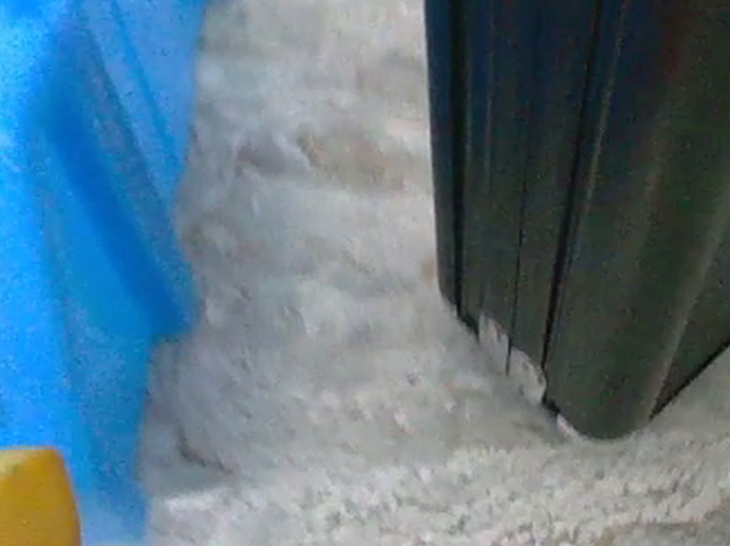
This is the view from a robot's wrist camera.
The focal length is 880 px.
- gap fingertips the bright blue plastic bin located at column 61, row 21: 11.5 centimetres.
